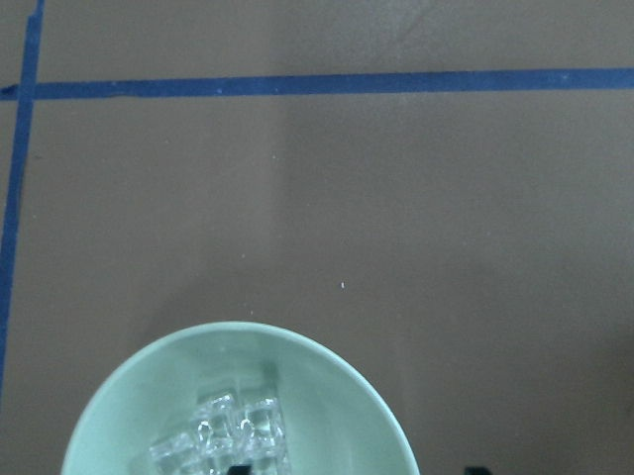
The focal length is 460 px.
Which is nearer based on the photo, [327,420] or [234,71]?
[327,420]

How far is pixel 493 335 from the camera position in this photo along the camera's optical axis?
0.685 feet

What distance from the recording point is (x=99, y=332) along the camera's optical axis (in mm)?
235

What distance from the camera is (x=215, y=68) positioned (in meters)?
0.241

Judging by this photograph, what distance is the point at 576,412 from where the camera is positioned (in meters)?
0.201

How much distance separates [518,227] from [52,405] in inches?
9.75

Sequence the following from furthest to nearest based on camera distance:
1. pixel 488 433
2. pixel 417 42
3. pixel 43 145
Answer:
1. pixel 43 145
2. pixel 417 42
3. pixel 488 433

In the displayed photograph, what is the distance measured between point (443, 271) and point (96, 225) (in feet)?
0.586

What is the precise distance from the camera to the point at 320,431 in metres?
0.211

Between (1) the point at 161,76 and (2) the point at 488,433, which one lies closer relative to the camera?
(2) the point at 488,433

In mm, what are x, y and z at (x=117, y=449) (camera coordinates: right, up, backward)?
(-85, -91, -193)

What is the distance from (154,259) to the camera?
235mm

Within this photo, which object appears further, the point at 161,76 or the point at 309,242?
the point at 161,76

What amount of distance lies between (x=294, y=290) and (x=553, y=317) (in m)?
0.119

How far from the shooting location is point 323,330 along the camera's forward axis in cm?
21.9

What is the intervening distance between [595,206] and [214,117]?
0.189 metres

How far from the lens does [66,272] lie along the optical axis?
24.1 cm

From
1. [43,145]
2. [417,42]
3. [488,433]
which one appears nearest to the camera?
[488,433]

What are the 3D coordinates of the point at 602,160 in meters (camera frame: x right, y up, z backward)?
(0.131, 0.035, -0.210)

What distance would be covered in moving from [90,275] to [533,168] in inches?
8.92

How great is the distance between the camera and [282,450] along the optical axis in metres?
0.210

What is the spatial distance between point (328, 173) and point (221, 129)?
61mm

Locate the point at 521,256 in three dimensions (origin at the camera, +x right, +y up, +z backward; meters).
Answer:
(0.094, -0.010, -0.211)
